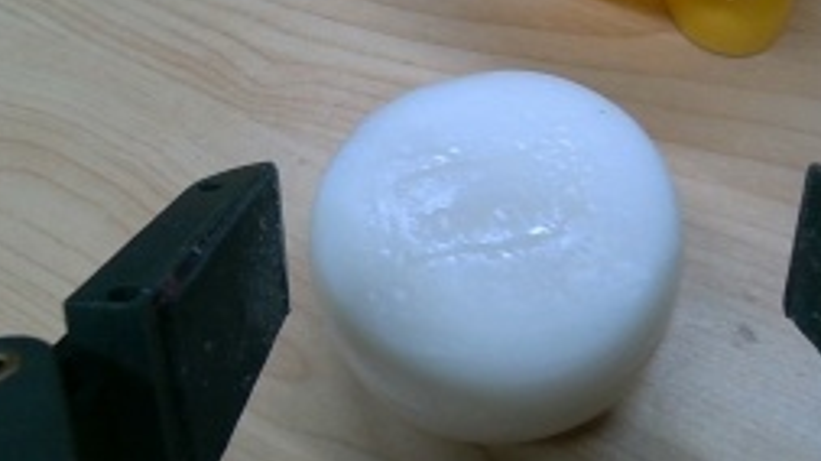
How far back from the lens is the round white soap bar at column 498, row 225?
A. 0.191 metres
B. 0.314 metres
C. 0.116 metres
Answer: C
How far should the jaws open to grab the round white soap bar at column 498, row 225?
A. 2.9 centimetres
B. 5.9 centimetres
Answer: B
